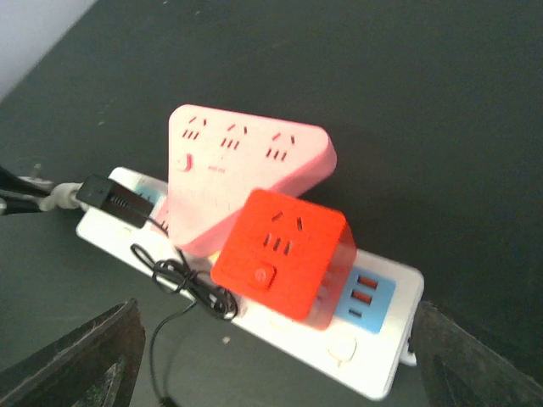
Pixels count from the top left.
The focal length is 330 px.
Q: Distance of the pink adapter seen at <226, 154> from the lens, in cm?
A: 25.0 centimeters
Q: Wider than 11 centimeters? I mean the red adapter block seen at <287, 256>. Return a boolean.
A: false
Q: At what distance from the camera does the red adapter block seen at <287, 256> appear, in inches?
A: 6.6 inches
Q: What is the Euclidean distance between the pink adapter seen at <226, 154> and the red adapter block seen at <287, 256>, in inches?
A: 4.4 inches
